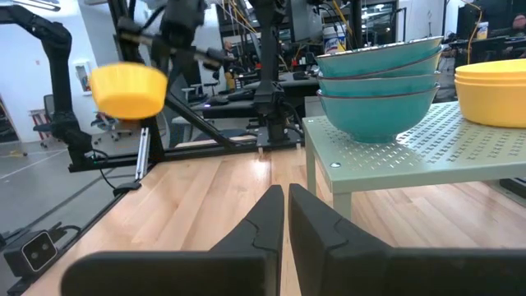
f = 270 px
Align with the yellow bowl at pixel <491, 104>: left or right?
right

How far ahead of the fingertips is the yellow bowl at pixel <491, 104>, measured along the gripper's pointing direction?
6.8 inches

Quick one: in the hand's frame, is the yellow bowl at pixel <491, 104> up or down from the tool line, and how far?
up by 0.2 inches

